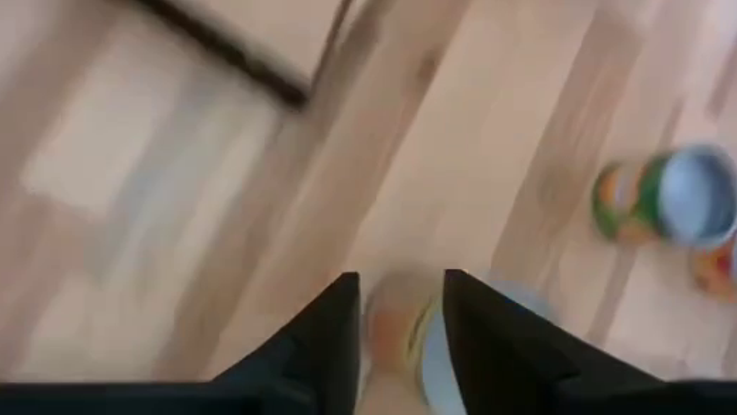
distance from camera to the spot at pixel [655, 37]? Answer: The depth is 357 mm.
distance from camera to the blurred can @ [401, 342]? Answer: The depth is 284 mm.
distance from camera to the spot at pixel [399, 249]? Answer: The depth is 287 mm.
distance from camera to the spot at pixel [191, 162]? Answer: The depth is 256 mm.
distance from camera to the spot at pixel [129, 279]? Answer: The depth is 243 mm.
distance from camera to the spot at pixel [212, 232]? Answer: The depth is 257 mm.
